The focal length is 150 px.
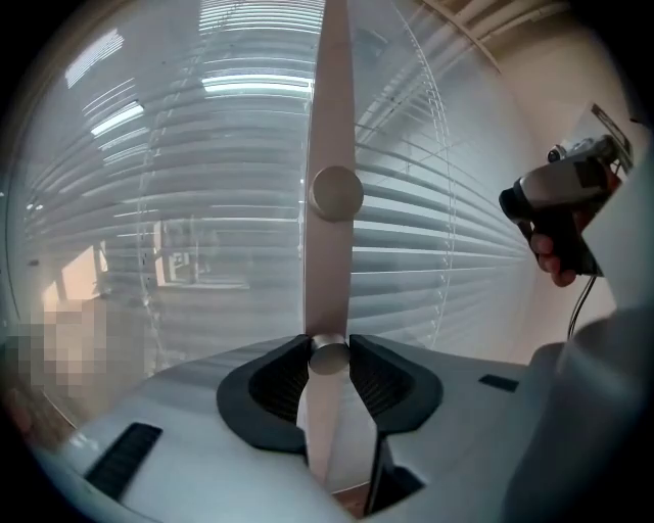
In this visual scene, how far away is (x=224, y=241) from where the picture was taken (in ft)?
0.366

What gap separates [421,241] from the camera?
0.486ft

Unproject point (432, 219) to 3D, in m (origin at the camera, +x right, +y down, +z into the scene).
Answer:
(0.122, -0.049, 0.154)

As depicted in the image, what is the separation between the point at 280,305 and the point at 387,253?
108mm

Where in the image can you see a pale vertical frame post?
(333, 103)

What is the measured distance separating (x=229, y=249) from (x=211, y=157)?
86mm

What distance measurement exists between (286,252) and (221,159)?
0.101 m

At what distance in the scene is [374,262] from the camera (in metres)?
0.139

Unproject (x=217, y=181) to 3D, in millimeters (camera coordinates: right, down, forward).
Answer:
(-92, -68, 105)

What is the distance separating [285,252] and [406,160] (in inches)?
6.62

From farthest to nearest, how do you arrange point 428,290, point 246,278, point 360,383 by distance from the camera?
point 428,290
point 246,278
point 360,383

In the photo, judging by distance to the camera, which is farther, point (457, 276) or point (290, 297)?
point (457, 276)

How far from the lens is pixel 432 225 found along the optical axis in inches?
6.02

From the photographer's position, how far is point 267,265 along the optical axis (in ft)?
0.389

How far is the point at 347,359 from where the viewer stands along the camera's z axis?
97 millimetres

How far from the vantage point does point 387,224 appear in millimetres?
139

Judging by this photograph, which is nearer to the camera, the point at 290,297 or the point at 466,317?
the point at 290,297

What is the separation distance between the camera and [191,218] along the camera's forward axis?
105mm
